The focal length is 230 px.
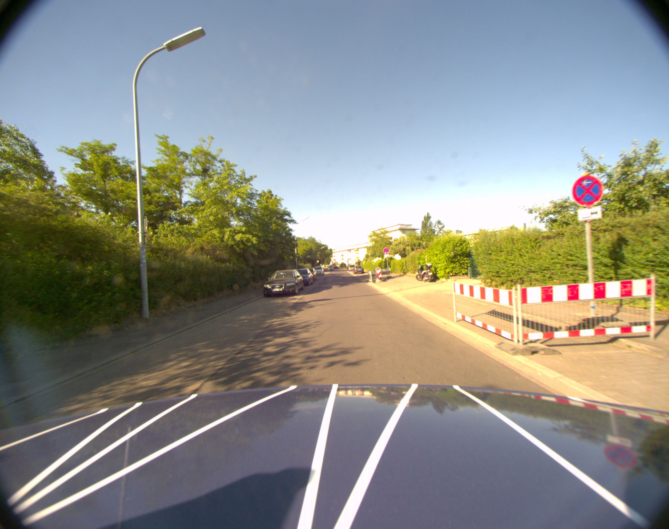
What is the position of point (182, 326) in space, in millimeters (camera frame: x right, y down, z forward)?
(-4796, 1835, 7326)

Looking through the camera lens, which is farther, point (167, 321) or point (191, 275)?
point (191, 275)

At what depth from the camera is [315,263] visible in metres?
62.7

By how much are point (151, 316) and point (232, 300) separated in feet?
14.6

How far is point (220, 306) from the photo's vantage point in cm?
1086

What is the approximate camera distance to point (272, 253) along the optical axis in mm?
20837

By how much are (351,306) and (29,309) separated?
26.7ft

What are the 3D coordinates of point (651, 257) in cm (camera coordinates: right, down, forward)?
(649, -19, 482)

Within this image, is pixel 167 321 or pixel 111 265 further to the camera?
pixel 167 321

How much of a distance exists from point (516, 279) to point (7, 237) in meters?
14.3

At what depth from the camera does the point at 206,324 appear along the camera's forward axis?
7632 millimetres

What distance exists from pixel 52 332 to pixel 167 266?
4453 mm

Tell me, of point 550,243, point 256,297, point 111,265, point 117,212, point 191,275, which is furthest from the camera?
point 117,212

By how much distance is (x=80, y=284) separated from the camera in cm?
578

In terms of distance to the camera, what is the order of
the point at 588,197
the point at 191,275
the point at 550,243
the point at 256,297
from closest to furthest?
the point at 588,197 → the point at 550,243 → the point at 191,275 → the point at 256,297

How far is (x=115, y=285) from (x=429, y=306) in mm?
9601

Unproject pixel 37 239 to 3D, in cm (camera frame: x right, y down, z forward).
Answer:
(-780, -73, 614)

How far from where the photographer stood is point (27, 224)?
19.2 feet

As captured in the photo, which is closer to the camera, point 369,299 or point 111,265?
point 111,265

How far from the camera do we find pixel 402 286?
1459cm

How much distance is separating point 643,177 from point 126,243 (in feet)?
54.9

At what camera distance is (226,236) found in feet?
47.8

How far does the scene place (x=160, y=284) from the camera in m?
8.32
